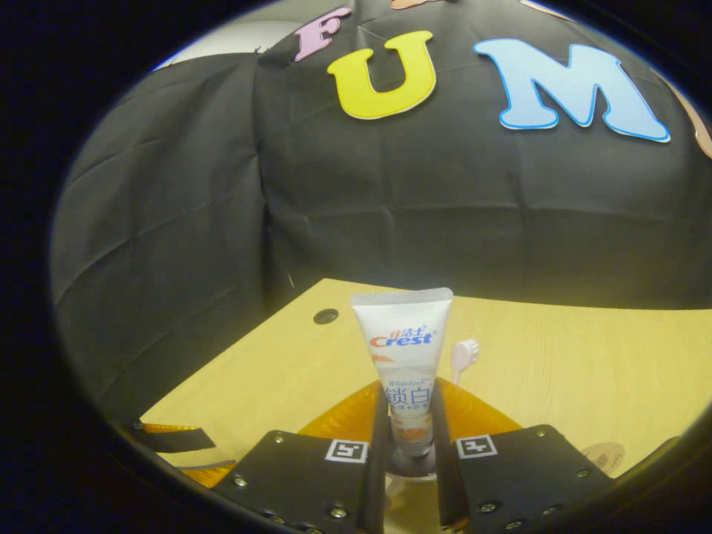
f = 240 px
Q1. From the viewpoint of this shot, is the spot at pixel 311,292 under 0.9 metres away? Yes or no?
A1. Yes

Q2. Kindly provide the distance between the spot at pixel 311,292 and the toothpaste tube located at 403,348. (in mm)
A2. 556 millimetres or so.

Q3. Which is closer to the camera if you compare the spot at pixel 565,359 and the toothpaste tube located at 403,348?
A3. The toothpaste tube located at 403,348 is closer to the camera.

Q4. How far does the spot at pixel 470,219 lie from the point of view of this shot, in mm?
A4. Somewhere near 446 millimetres.

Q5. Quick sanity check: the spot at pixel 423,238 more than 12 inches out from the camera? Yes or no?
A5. Yes

